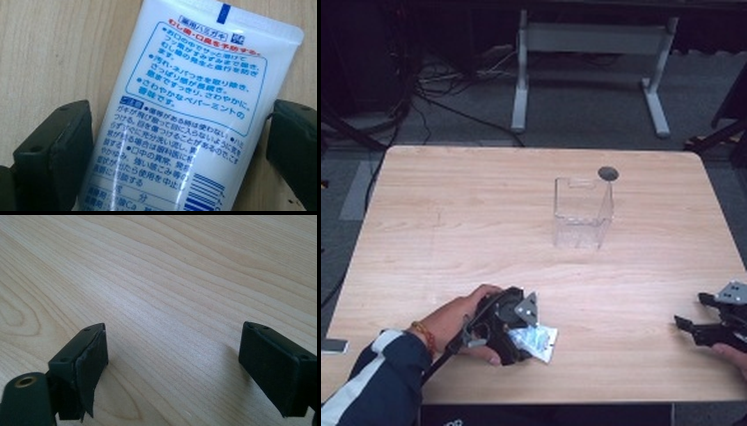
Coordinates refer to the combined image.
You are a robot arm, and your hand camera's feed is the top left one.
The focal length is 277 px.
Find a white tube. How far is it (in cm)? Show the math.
Position in the image: (190, 155)
Edge pixels: (102, 125), (245, 172)
Span in pixels = sqrt((245 - 102)^2 + (172 - 125)^2) = 151 px
Real span ≈ 4.7 cm
Distance from the camera = focal length * real span / span in pixels = 277 * 4.7 / 151 = 8.6 cm
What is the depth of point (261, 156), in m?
0.103
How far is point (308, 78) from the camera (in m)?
0.108
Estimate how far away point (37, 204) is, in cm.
6.8
